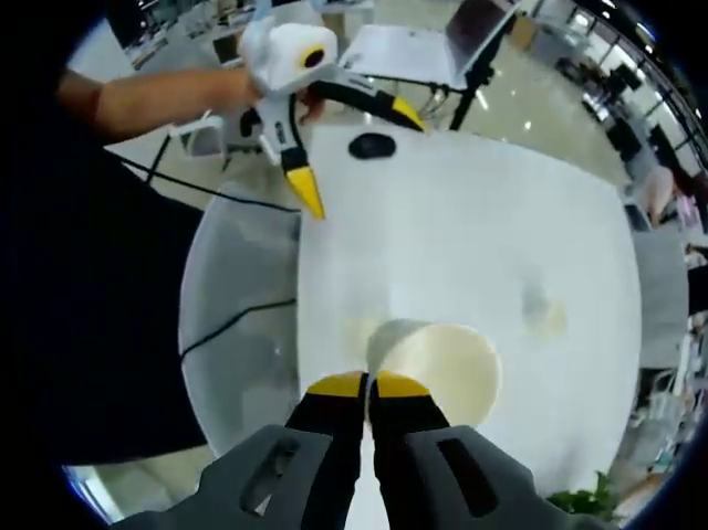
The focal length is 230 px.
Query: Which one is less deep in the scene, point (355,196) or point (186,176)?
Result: Point (355,196).
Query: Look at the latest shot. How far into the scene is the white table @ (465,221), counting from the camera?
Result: 43.1 cm.
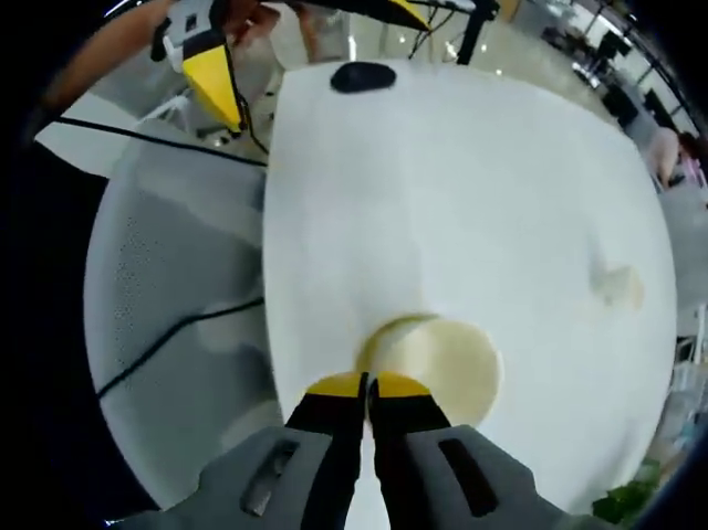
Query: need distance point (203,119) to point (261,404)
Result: 89.2 cm.
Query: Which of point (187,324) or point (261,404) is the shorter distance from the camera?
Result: Point (187,324).
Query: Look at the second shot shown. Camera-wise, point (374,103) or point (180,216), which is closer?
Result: Point (180,216).
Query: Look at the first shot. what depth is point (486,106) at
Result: 162.9 cm.
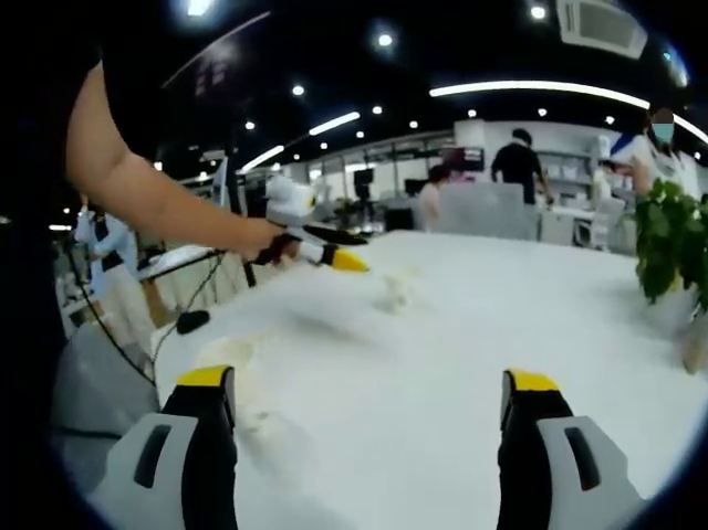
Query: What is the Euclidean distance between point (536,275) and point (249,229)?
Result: 68.0 cm.
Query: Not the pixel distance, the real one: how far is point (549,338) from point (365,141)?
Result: 598.2 cm.
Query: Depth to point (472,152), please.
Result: 255.9 cm.
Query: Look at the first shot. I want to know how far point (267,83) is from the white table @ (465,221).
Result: 41.0 cm.
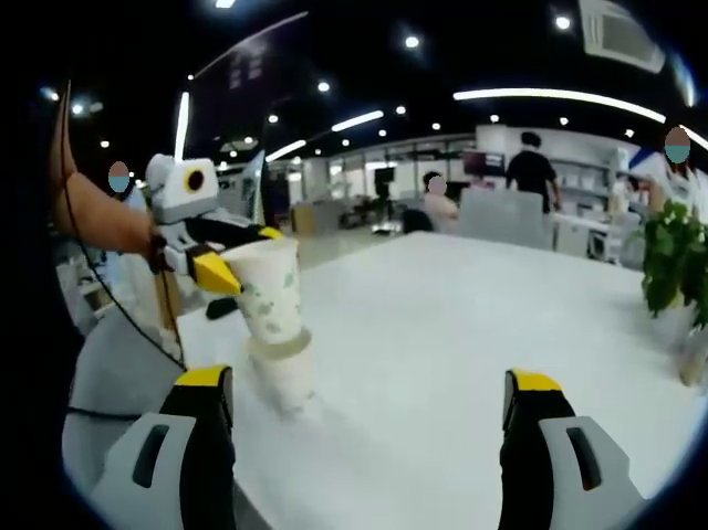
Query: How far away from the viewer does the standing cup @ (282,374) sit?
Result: 20.1 cm.
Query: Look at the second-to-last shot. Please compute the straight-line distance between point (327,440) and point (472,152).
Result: 324.4 cm.
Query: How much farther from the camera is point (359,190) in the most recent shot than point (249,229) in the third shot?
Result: 532.2 cm.
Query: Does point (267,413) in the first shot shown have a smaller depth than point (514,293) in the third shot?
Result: Yes.
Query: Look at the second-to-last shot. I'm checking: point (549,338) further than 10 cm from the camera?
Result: Yes.
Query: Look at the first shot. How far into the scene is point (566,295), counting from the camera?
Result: 40.5 cm.
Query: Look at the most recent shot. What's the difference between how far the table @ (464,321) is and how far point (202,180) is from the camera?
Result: 23.5 cm.
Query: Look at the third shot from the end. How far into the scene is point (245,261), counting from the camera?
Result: 24.8 cm.
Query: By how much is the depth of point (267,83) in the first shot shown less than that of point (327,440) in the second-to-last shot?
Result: 5.7 cm.
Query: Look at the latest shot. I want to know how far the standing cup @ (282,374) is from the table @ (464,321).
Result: 35.3 cm.
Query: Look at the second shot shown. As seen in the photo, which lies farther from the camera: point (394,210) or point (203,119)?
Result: Point (203,119).
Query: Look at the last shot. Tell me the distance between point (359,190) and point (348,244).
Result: 186.5 cm.
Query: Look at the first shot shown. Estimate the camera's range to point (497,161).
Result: 47.1 cm.
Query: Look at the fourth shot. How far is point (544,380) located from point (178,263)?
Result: 26.4 cm.
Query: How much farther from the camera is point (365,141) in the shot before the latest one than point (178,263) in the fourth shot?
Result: 511.2 cm.
